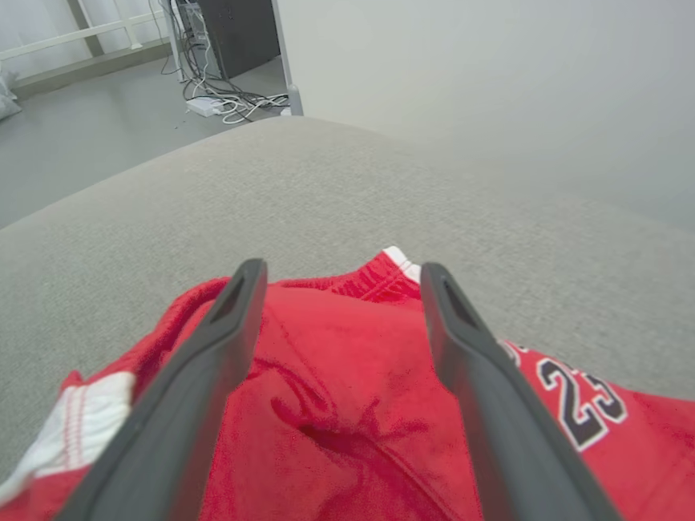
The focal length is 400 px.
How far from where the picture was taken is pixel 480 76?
59.7 centimetres

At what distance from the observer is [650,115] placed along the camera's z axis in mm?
455

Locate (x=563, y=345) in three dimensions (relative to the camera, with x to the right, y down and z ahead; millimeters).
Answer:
(109, 43, 196)

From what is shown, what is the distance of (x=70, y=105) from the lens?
204.6cm

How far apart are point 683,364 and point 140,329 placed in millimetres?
296

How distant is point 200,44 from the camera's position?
1842mm

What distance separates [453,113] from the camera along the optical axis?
668 mm

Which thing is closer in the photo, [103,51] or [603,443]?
[603,443]

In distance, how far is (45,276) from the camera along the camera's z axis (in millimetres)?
309

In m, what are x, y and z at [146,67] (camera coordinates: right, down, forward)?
(-1.276, -1.222, 2.409)

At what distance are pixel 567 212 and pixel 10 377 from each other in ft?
1.31

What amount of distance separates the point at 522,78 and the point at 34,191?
151.6cm

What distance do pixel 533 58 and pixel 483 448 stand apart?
0.60 m

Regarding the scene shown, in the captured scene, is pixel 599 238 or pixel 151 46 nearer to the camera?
pixel 599 238

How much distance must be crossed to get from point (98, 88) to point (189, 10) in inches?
33.94

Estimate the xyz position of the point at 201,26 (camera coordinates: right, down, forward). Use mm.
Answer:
(-678, -1084, 1760)

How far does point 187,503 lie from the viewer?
6.2cm

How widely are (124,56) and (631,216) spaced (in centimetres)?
298.8

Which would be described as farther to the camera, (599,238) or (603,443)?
(599,238)

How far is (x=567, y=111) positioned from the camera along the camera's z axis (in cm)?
52.3

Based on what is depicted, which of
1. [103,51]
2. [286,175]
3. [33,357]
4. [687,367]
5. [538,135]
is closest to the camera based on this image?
[687,367]

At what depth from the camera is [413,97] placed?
28.26 inches

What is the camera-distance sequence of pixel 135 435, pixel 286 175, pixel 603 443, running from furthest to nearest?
pixel 286 175 > pixel 603 443 > pixel 135 435
